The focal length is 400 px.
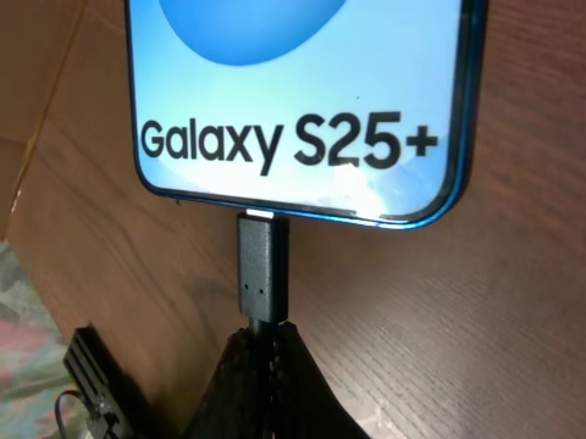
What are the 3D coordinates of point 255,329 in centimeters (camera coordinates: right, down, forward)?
(-0.8, 2.4, 8.8)

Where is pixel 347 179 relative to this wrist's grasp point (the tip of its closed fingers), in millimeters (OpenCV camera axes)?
(19, -41, -25)

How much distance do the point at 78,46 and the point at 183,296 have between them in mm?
495

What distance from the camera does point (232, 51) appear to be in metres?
0.074

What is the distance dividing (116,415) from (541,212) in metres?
0.459

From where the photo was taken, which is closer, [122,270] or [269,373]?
[269,373]

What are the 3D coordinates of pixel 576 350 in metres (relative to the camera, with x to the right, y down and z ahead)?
(0.171, 0.080, 0.258)

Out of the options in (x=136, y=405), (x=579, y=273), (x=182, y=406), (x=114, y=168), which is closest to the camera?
(x=579, y=273)

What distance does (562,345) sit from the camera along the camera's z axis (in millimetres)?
262

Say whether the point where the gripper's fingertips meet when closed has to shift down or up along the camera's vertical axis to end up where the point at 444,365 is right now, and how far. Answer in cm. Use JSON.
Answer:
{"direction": "down", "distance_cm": 7.0}

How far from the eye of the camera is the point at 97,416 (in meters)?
0.449

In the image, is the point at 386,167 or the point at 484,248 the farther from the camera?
the point at 484,248

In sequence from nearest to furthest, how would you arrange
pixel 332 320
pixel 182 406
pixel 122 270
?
pixel 332 320 < pixel 182 406 < pixel 122 270

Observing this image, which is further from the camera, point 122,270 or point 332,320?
point 122,270

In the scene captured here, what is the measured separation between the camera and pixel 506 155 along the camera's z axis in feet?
0.947

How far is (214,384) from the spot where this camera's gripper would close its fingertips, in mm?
28

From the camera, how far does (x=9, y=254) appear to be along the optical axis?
0.760m

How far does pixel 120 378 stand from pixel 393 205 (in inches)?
20.44

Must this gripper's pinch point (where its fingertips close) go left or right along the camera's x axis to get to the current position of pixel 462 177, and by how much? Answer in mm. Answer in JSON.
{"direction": "right", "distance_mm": 36}

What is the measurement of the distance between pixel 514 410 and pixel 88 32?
74.3cm

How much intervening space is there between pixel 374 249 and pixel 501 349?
0.110 meters

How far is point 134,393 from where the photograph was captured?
1.534 feet

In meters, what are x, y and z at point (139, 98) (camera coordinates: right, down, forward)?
(-0.035, -0.028, 0.087)

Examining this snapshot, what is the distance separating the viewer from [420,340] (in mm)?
305

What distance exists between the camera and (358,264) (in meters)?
0.337

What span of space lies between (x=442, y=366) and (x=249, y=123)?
0.277m

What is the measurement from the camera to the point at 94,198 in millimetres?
561
